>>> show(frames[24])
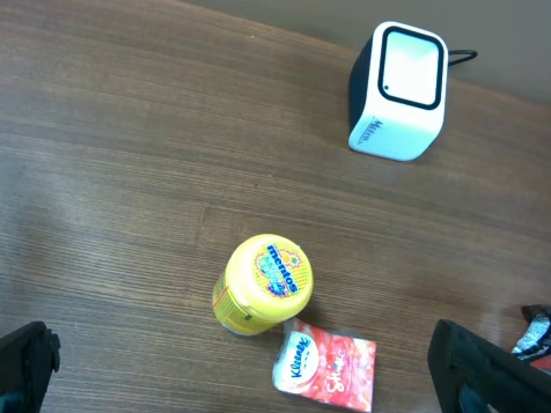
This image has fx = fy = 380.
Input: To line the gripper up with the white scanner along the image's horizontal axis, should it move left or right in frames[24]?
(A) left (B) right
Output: (B) right
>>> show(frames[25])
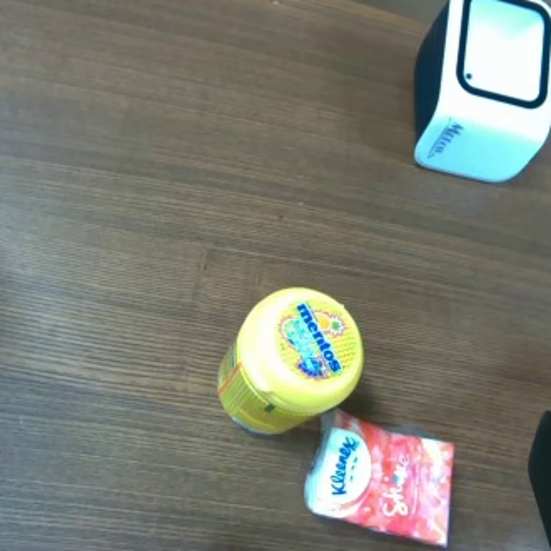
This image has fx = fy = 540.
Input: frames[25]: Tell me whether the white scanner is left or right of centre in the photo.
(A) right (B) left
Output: (A) right
